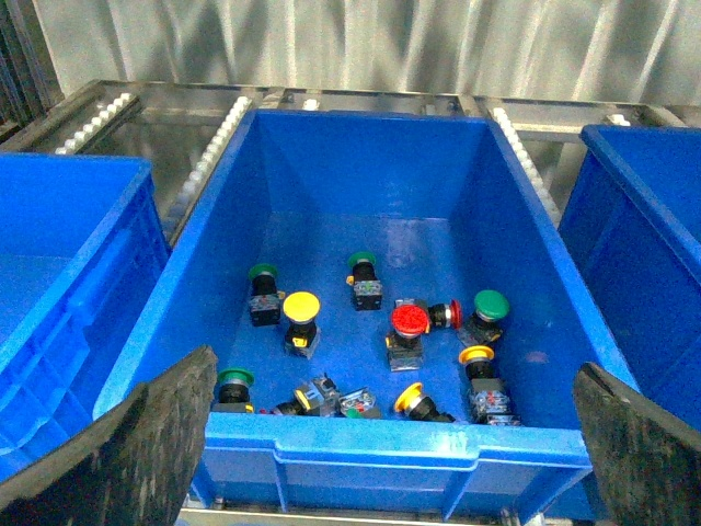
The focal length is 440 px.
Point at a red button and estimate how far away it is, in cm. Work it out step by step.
Position in the image: (411, 318)
Endpoints: (391, 321), (429, 321)
Size in the image = 429 - 391 = 38 px
Real size ~ 4.1 cm
Depth = focal length * real size / size in the image = 440 * 4.1 / 38 = 47.5 cm
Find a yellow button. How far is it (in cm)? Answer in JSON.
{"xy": [301, 306], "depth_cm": 47.4}
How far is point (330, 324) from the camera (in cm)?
54.2
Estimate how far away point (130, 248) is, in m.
0.414
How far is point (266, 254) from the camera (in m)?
0.643
